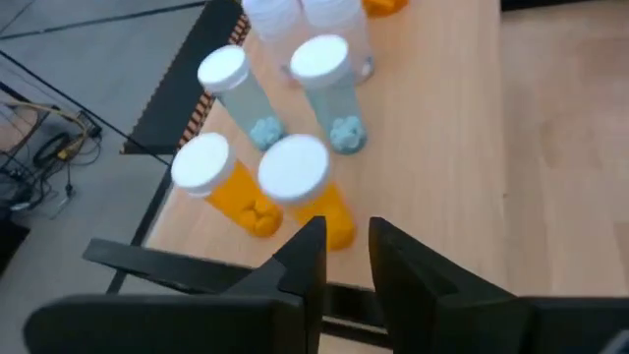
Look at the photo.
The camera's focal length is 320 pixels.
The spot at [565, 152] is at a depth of 0.29 metres.
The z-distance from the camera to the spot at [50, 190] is 1.91 metres.
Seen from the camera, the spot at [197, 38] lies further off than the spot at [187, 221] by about 2.08 metres.
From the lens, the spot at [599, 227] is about 0.25 metres away.
